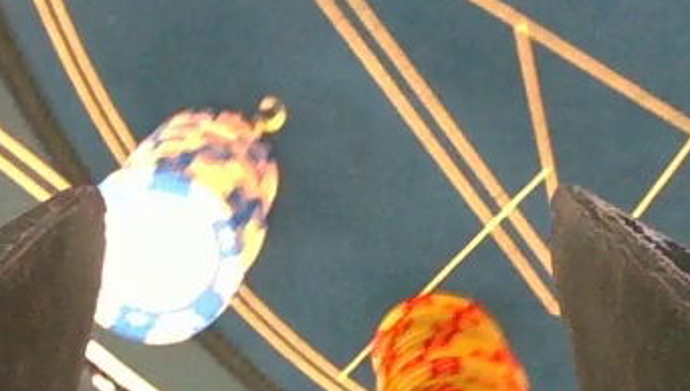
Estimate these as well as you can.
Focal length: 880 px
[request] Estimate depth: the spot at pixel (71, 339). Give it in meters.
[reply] 0.131 m
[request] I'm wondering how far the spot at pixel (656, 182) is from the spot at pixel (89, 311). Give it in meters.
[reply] 0.176 m
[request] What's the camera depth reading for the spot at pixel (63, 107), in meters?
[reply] 0.262 m
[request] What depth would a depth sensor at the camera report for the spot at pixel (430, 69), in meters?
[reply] 0.249 m
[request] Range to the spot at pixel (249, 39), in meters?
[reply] 0.250 m
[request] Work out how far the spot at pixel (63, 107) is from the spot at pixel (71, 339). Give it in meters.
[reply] 0.147 m
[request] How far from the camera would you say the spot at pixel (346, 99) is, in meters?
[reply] 0.254 m
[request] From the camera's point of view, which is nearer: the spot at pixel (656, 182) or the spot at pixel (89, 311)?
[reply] The spot at pixel (89, 311)
